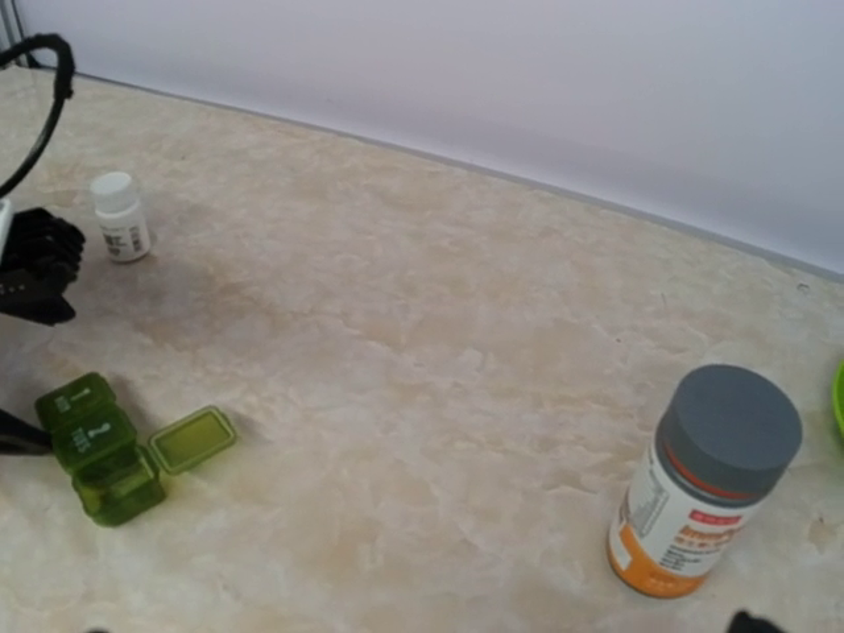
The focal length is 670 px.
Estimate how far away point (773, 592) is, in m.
0.290
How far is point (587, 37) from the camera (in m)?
0.490
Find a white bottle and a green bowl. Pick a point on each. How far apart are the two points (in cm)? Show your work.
White bottle: pixel (119, 207), depth ≈ 43.3 cm
Green bowl: pixel (839, 376), depth ≈ 37.1 cm
Offset across the image ≈ 47.5 cm
Depth offset = 43.3 - 37.1 = 6.2 cm
Straight-line distance = √(offset across the image² + depth offset²) = √(47.5² + 6.2²) = 47.9 cm
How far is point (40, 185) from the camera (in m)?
0.539
